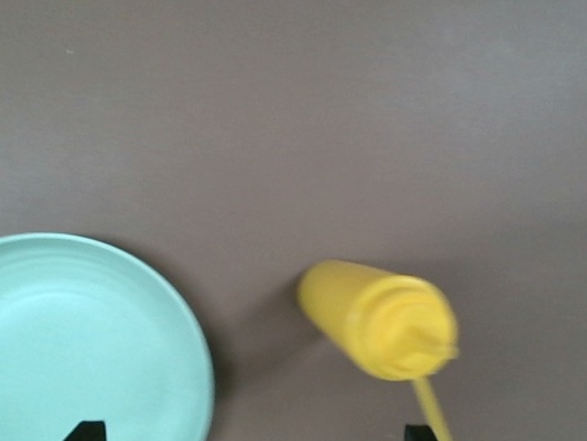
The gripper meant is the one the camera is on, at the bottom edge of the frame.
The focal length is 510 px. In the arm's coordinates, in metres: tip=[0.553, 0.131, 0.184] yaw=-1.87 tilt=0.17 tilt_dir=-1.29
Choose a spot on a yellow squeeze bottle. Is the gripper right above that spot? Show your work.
Yellow squeeze bottle: pixel (390, 321)
Where the gripper would land: (238, 331)
Gap right in the image: about 0.058 m
Gap up in the image: about 0.028 m
Image right, in the arm's axes = (cos(yaw), sin(yaw)) = (cos(-1.87), sin(-1.87)) = (-0.295, -0.956)
Image up, in the arm's axes = (-sin(yaw), cos(yaw)) = (0.956, -0.295)
Move = gap right * image right + gap up * image up = 0.058 * (-0.295, -0.956) + 0.028 * (0.956, -0.295) = (0.010, -0.064) m
New position = tip + move = (0.553, 0.131) + (0.010, -0.064) = (0.563, 0.067) m
Length of the move = sqrt(0.010^2 + (-0.064)^2) = 0.065 m
Lined up (within 0.02 m)? 0.065 >= 0.02, so no
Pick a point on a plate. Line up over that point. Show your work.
Plate: pixel (34, 334)
Where the gripper would land: (238, 331)
Gap right in the image: about -0.130 m
Gap up in the image: about 0.005 m
Image right, in the arm's axes = (cos(yaw), sin(yaw)) = (cos(-1.87), sin(-1.87)) = (-0.295, -0.956)
Image up, in the arm's axes = (-sin(yaw), cos(yaw)) = (0.956, -0.295)
Move = gap right * image right + gap up * image up = -0.130 * (-0.295, -0.956) + 0.005 * (0.956, -0.295) = (0.043, 0.123) m
New position = tip + move = (0.553, 0.131) + (0.043, 0.123) = (0.596, 0.254) m
Length of the move = sqrt(0.043^2 + 0.123^2) = 0.130 m
Lined up already (within 0.02 m)? 0.130 >= 0.02, so no
